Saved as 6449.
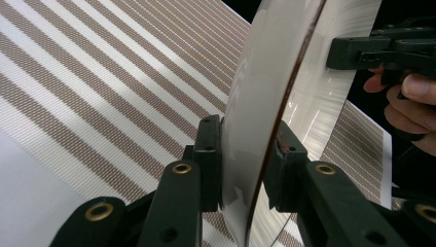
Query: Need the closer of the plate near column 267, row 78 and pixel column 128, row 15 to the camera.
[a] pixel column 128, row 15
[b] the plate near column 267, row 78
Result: b
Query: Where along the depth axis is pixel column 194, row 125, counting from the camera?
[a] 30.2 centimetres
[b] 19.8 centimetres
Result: b
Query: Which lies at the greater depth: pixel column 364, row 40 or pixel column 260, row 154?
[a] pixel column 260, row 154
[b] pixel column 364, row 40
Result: b
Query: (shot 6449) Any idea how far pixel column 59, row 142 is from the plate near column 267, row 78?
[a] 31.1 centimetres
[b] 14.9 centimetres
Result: b
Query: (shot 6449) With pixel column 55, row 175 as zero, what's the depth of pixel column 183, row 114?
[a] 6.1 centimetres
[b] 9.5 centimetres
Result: a
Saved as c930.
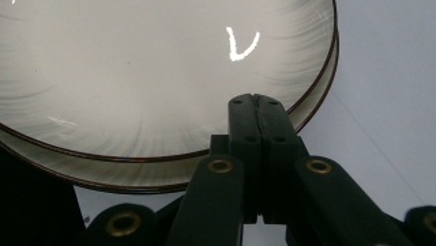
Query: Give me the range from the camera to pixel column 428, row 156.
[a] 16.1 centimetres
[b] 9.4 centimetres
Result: a
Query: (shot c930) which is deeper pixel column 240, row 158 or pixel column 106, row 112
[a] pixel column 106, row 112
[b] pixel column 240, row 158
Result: a
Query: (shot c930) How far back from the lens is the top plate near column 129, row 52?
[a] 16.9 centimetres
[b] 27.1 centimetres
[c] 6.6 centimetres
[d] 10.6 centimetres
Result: a
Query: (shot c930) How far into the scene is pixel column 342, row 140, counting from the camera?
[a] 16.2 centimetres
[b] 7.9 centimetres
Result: a
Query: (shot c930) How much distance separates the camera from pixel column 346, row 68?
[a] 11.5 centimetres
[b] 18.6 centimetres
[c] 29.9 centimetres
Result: b
